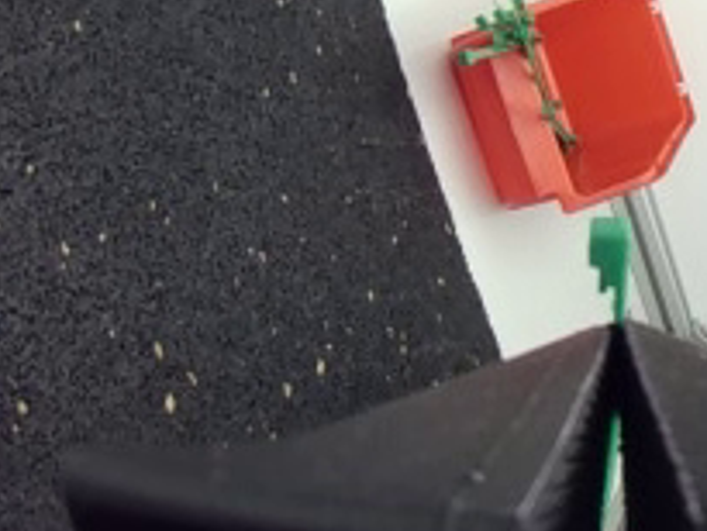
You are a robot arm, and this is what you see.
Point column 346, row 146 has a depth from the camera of 42 cm.
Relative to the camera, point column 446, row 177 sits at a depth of 52 cm.
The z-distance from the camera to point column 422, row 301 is 44 cm.
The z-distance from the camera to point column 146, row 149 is 31 cm.
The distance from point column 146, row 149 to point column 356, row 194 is 14 cm.
